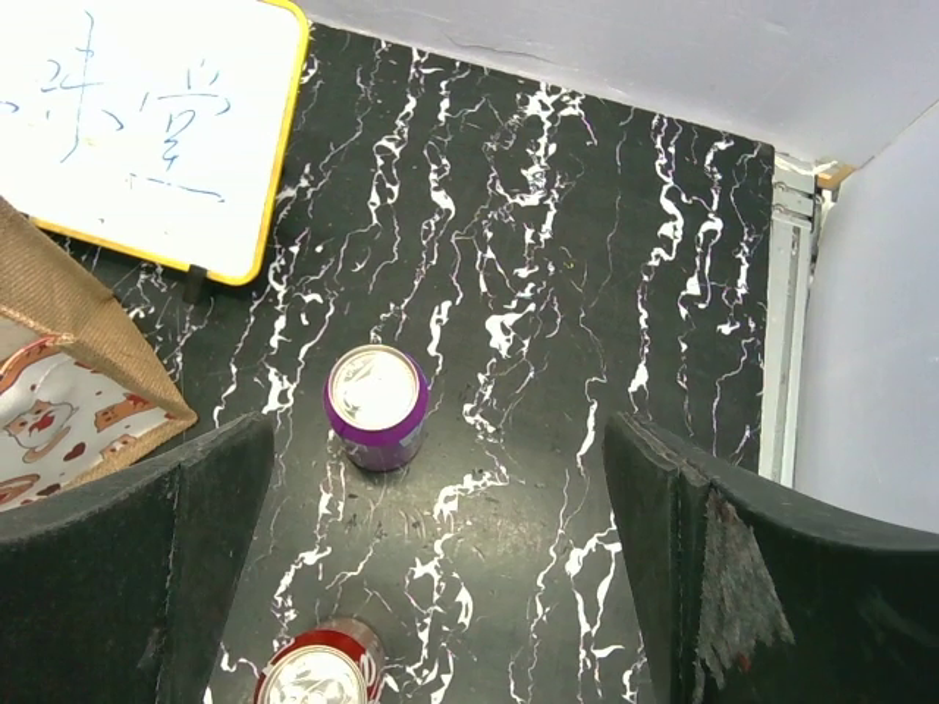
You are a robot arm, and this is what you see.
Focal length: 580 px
need width of the purple can
roughly 6.2 centimetres

depth from camera for the purple can
roughly 34.5 centimetres

So how far away from us is the bag in this picture?
roughly 35.5 centimetres

